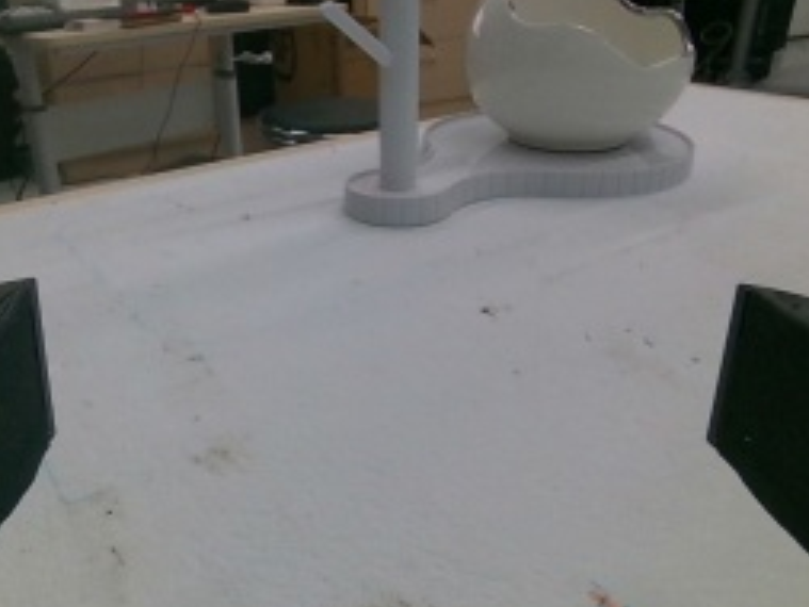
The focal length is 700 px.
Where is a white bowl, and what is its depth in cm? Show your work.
Location: (580, 59)
Endpoints: (474, 29), (670, 107)
Apparent size = sqrt((670 - 474)^2 + (107 - 29)^2) = 211 px
Physical size: about 12.2 cm
Depth = focal length * physical size / apparent size = 700 * 12.2 / 211 = 40.5 cm
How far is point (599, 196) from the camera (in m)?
0.39
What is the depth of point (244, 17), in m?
1.54
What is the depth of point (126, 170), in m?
2.04
